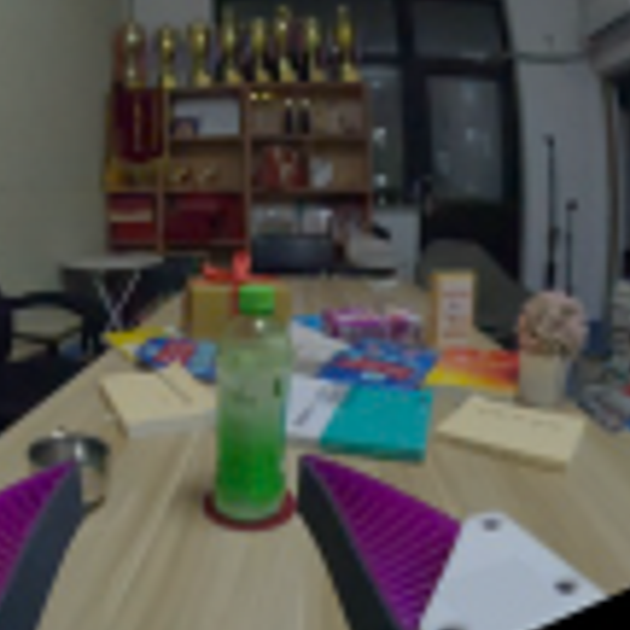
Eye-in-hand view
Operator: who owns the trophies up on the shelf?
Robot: can't tell from the photo
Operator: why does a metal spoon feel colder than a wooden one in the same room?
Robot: Metal conducts heat away from your hand faster than wood does.
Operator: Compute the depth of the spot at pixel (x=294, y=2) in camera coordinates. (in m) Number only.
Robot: 3.33
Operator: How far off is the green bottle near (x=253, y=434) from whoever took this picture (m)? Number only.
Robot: 0.42
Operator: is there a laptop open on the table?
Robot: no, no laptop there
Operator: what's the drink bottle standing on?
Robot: It's standing on a round dark red coaster.
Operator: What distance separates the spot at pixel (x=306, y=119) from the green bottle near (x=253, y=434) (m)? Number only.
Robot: 3.20
